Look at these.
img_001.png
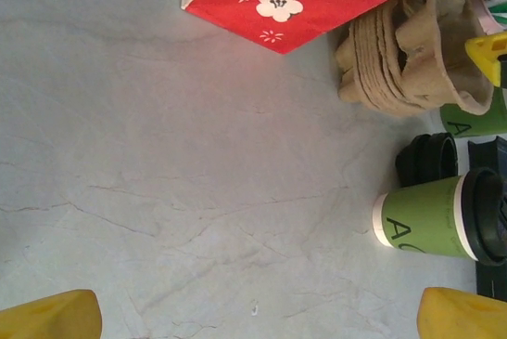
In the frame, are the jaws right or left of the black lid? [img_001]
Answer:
left
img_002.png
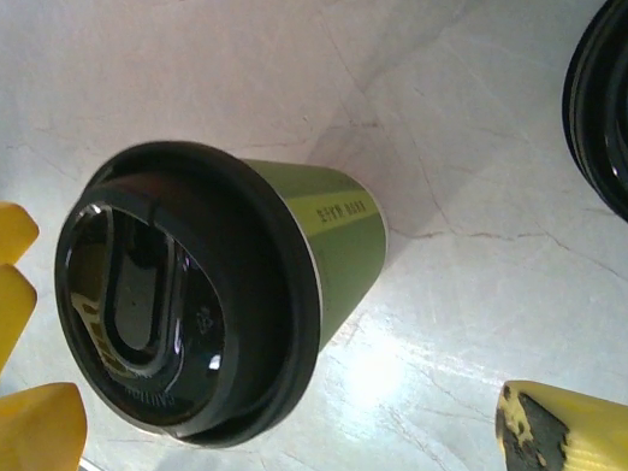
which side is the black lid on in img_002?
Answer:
left
